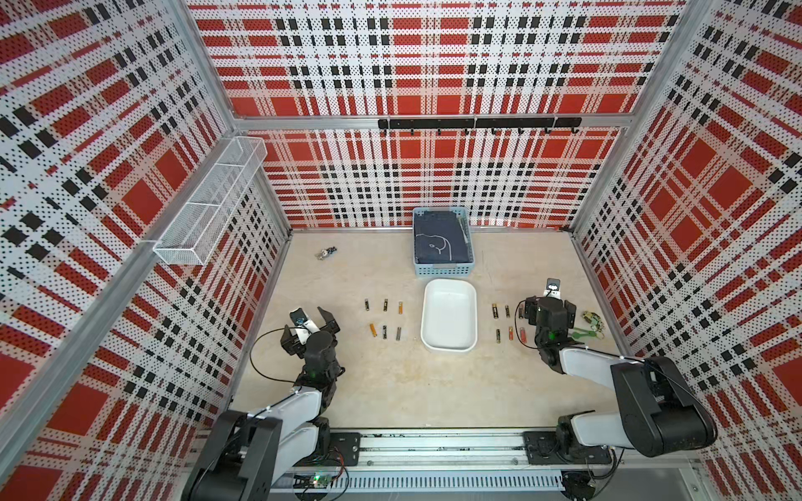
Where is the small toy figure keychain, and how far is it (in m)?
(321, 255), 1.130 m
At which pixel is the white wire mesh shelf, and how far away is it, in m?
(194, 234), 0.707 m
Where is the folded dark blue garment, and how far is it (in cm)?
(440, 236), 109.7 cm
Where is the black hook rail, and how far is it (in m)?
(549, 122), 0.901 m
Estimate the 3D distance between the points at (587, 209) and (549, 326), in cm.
66.5
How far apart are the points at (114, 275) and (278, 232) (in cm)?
67.6
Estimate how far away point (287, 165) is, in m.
1.052
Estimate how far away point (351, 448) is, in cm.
74.6
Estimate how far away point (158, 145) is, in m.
0.666
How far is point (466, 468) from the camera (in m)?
0.721
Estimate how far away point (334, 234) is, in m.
1.279
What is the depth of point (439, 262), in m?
1.015
